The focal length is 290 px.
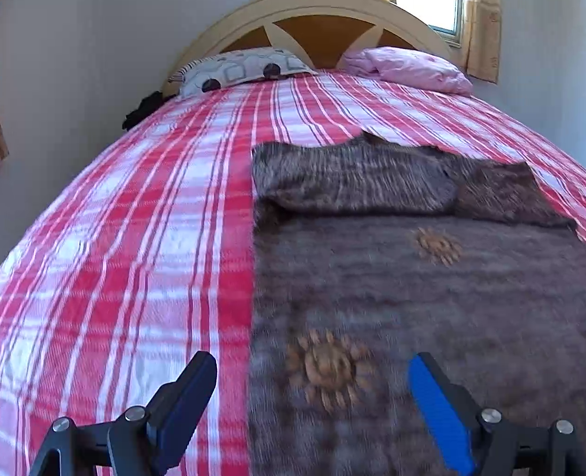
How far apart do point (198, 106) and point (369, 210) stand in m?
0.729

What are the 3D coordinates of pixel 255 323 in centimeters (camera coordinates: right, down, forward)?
(-2.5, 5.7, 18.6)

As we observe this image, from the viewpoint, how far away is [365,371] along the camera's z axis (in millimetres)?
153

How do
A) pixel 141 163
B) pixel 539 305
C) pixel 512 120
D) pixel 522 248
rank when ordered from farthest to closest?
pixel 512 120
pixel 141 163
pixel 522 248
pixel 539 305

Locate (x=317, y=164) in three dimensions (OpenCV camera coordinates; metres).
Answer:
(0.029, -0.089, 0.340)

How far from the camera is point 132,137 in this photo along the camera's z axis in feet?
2.002

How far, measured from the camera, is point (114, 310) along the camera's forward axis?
20.1 cm

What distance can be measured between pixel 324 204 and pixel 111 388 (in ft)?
0.794

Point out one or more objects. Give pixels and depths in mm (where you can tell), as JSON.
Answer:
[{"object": "arched headboard", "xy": [318, 8]}, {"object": "pink pillow", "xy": [411, 66], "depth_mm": 1027}, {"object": "patterned pillow", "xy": [239, 69], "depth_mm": 1016}, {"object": "brown knitted sweater", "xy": [425, 293], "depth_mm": 197}]

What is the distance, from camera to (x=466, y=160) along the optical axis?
1.164 feet

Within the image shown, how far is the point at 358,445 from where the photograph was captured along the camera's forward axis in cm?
11.7

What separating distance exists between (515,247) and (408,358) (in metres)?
0.193

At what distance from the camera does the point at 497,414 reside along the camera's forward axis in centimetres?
5.6

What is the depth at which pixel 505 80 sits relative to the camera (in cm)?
133.1

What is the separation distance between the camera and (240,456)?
0.119 m

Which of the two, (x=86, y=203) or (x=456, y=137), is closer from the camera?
(x=86, y=203)

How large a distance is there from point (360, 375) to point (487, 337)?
0.100 m

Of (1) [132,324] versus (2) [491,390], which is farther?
(1) [132,324]
